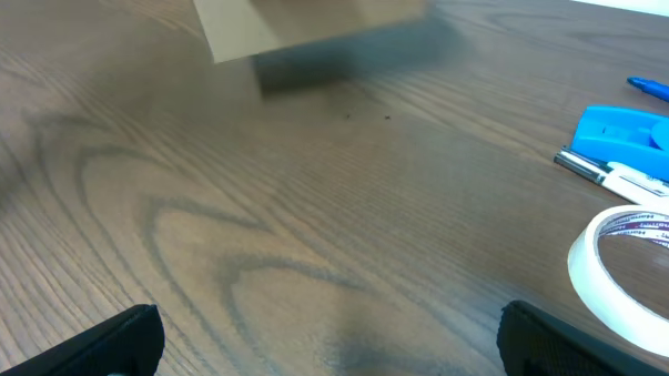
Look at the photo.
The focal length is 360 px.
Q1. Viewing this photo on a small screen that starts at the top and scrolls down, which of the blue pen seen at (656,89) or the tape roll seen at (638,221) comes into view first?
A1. The blue pen.

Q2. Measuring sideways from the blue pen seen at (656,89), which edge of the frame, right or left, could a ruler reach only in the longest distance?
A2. Left.

